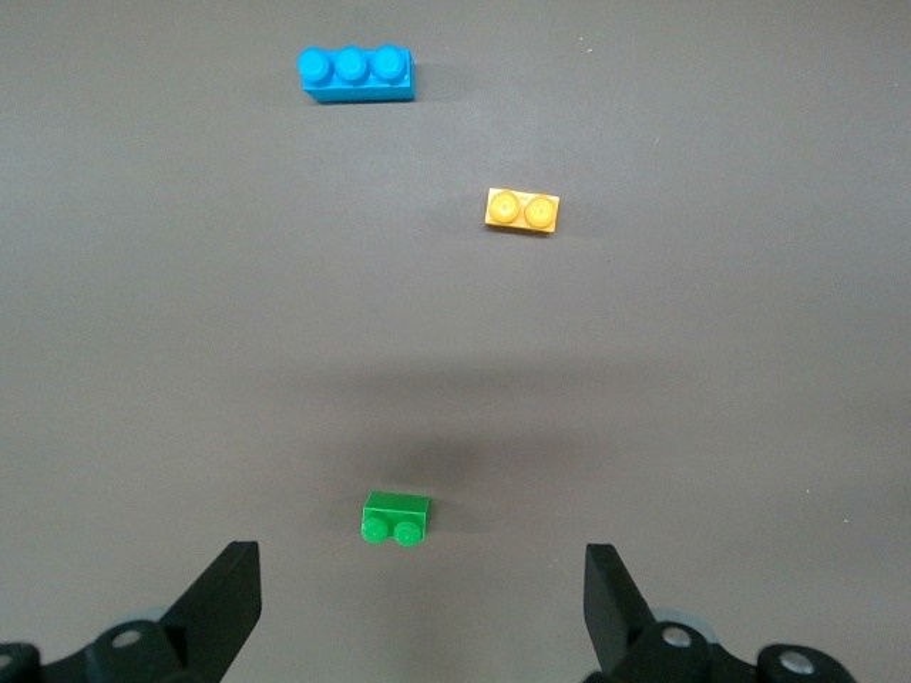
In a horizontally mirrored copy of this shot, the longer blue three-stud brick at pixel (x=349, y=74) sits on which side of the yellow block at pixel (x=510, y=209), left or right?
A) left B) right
B)
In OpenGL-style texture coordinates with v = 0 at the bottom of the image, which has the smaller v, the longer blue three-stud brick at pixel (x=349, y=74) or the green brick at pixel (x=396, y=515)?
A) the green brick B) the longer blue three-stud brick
A)
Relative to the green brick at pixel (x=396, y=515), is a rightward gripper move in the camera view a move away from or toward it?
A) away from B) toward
A)
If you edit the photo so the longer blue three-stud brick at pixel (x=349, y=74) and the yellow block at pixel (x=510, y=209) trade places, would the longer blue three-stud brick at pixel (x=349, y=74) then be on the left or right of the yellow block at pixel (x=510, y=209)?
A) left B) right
B)
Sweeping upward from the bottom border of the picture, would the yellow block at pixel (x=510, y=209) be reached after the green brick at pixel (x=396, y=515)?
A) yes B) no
A)
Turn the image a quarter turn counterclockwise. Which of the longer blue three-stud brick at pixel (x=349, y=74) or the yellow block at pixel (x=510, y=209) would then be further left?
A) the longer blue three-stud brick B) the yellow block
A)
